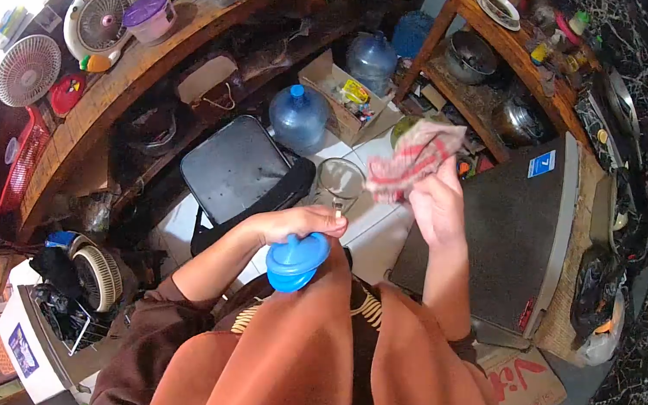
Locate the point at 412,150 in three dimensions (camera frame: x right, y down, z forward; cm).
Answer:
(10.0, -5.8, 28.6)

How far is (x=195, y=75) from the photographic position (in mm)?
1211

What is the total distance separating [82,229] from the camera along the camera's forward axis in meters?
0.834

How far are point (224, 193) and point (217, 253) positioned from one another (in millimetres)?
746

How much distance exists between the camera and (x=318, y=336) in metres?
0.196

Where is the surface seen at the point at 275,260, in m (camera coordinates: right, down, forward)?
(-0.059, 0.070, 0.315)

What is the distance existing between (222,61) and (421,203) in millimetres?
1411

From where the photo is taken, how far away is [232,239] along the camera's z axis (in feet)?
1.069

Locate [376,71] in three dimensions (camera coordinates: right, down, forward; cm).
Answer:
(31.9, -75.7, 139.4)

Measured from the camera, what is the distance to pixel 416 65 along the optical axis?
1.175 meters

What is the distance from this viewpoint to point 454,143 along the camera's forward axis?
0.283 m

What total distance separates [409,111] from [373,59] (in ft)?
1.275

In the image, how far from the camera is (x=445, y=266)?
0.298m

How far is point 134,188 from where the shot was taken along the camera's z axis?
3.093 ft

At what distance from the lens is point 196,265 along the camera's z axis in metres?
0.323
